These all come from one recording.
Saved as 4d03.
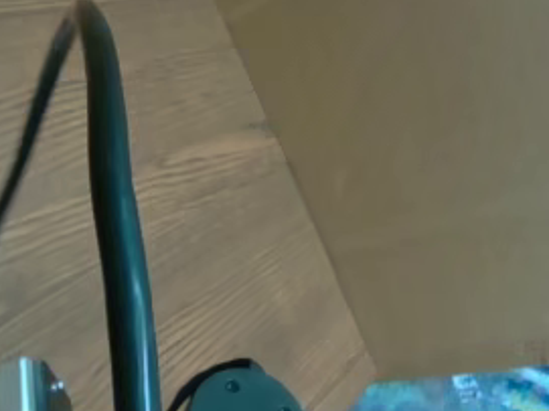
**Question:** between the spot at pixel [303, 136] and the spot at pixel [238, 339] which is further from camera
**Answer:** the spot at pixel [303, 136]

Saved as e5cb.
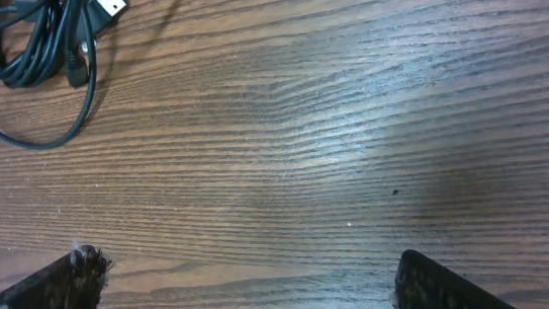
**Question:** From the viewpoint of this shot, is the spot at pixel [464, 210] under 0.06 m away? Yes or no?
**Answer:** no

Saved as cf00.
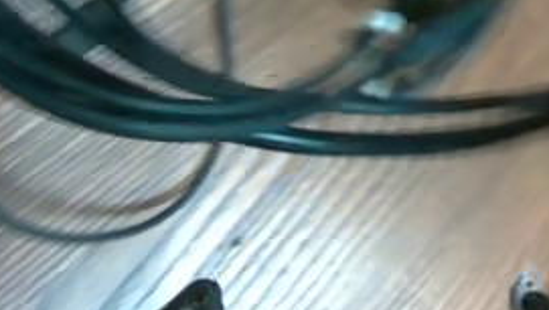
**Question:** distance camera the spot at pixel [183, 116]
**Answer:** roughly 0.259 m

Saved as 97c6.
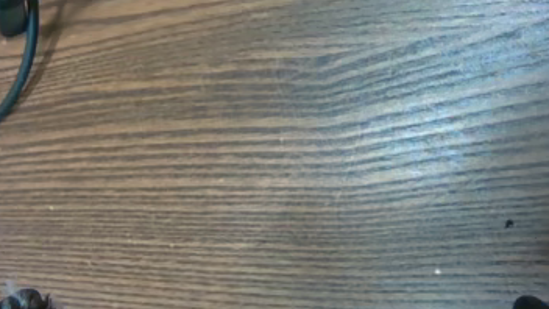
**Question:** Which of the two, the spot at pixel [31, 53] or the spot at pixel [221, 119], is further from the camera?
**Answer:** the spot at pixel [31, 53]

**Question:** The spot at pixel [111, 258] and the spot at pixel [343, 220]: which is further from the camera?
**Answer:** the spot at pixel [111, 258]

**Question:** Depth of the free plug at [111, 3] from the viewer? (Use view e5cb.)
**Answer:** roughly 0.187 m

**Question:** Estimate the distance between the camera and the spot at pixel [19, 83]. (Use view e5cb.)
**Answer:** roughly 0.210 m

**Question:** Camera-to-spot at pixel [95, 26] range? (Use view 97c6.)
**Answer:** roughly 0.201 m

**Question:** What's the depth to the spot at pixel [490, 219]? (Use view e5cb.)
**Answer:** roughly 0.133 m

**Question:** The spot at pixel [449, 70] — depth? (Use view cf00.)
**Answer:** roughly 0.311 m

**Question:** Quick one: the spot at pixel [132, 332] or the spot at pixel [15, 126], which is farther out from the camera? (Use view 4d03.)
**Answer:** the spot at pixel [15, 126]

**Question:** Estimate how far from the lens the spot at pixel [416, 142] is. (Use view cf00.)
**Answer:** roughly 0.310 m

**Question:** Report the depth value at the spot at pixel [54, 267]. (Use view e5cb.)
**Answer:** roughly 0.075 m

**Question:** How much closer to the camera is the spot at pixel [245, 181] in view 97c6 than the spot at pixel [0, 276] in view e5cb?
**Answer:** 0.073 m

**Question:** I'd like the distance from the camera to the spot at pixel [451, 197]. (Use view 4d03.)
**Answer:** roughly 0.922 m

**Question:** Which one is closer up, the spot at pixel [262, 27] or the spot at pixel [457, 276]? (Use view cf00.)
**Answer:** the spot at pixel [262, 27]

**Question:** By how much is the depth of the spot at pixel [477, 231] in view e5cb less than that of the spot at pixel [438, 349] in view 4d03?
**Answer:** 0.862 m

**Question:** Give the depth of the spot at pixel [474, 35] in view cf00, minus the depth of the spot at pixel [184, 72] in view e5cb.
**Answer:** 0.138 m

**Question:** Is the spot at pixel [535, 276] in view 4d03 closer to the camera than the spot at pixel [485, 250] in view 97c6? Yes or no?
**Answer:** no

